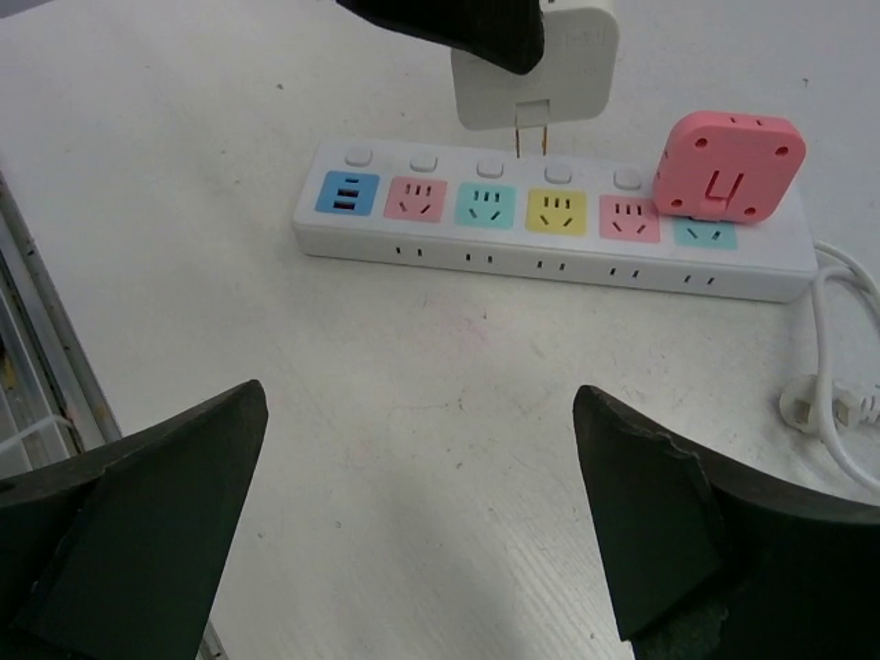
Prompt: dist the pink plug at x=729, y=165 to the power strip at x=560, y=219?
Response: About 9.0 centimetres, straight-line.

Prompt: What's the minimum gripper opening that fits around the pink plug at x=729, y=165?
Response: It measures about 6.8 centimetres.

Prompt: What depth would a depth sensor at the camera report for the power strip at x=560, y=219?
Response: 31.3 centimetres, roughly.

